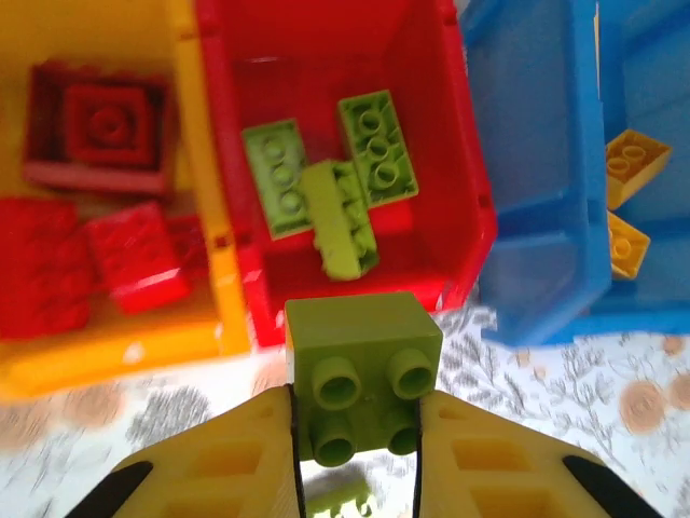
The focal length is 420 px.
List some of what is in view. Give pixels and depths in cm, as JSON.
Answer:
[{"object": "blue bin", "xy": [528, 162], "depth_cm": 21.1}, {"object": "green cube", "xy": [361, 367], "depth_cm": 8.6}, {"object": "red bin", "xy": [323, 65], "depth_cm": 26.1}, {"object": "yellow bin", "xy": [199, 162], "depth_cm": 17.3}]

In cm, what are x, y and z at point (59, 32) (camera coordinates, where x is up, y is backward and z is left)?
(10.3, -18.9, 13.1)

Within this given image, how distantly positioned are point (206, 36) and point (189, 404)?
19.2 centimetres

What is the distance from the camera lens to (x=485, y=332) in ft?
0.827

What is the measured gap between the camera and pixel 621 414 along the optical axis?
30.2cm

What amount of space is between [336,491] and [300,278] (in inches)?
5.10

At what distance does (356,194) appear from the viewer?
236 millimetres

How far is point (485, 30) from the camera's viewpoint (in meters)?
0.251

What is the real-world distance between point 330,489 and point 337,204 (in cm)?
17.4

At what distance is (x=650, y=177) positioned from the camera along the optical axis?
278mm

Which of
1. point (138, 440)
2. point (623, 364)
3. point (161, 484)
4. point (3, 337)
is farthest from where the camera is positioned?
point (623, 364)

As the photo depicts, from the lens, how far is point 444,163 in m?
0.220

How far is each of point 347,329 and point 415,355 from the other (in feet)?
0.048

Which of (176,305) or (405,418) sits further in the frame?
(176,305)

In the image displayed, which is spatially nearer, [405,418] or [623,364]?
[405,418]

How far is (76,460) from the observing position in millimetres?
227

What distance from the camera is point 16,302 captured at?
0.183 meters

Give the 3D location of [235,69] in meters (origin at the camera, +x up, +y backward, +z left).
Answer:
(0.112, -0.247, 0.067)
